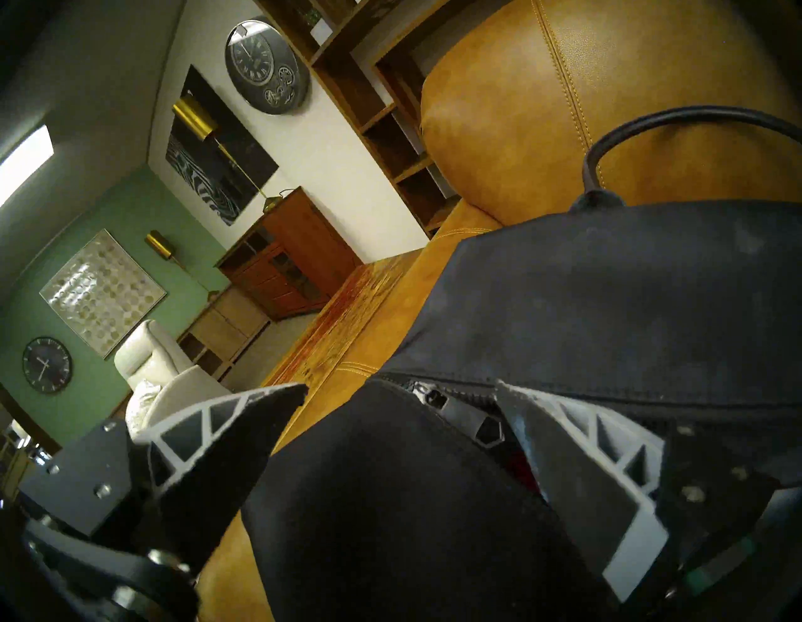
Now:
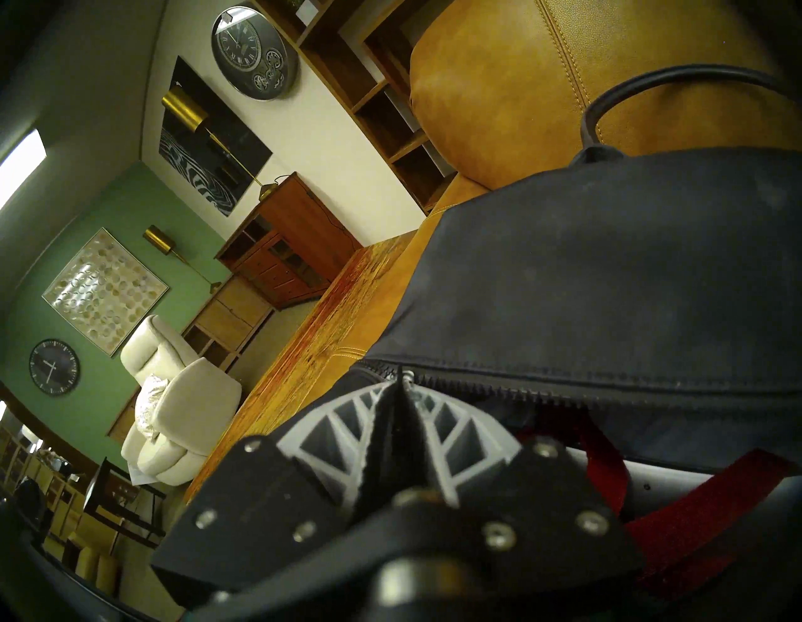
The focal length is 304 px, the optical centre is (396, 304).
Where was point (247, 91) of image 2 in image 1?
[257, 104]
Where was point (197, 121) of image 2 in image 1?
[206, 130]
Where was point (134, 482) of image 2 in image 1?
hidden
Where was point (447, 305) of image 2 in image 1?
[460, 329]
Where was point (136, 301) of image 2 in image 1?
[132, 304]
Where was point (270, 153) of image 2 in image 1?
[276, 167]
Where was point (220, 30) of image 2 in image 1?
[233, 43]
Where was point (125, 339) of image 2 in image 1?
[119, 342]
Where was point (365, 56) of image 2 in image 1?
[375, 79]
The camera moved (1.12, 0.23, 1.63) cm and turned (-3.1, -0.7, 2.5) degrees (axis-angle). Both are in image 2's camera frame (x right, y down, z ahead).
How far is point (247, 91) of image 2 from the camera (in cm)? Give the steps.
Same point in image 1: (257, 104)
Lens distortion: too large to triangulate
Depth ~ 174.6 cm
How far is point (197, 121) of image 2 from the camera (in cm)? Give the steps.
Same point in image 1: (206, 130)
Lens distortion: too large to triangulate
Depth ~ 189.1 cm
